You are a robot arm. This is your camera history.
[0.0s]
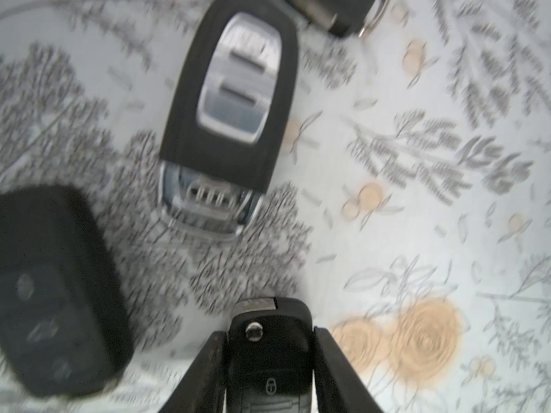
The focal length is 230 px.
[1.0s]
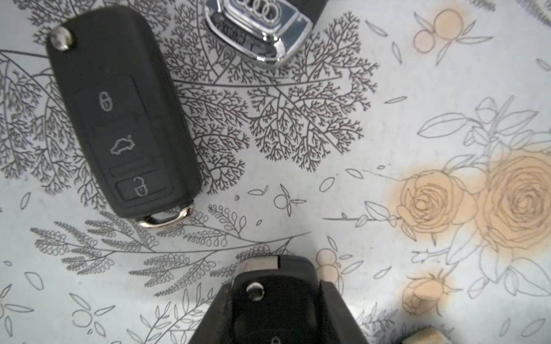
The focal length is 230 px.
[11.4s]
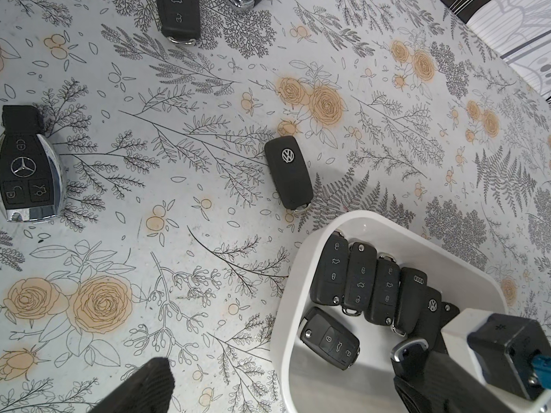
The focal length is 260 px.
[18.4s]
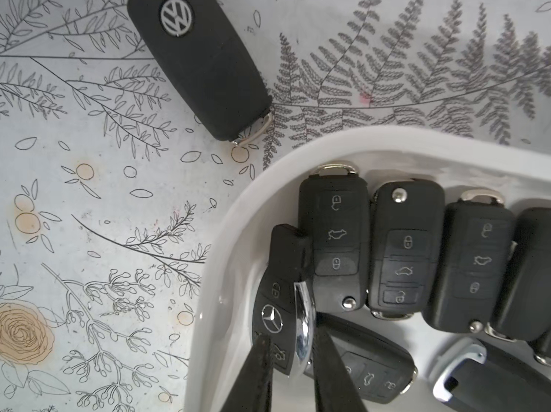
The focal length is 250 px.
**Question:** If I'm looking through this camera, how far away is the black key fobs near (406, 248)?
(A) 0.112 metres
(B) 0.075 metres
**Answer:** A

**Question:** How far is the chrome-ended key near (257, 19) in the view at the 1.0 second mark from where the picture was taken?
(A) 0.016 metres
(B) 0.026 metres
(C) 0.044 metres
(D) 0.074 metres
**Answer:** D

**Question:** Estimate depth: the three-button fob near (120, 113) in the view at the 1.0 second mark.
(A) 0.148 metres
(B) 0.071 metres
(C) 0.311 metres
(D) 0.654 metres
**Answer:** B

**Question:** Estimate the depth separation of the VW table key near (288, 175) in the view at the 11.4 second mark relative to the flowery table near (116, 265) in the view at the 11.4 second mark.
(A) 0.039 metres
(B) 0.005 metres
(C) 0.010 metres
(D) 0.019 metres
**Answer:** A

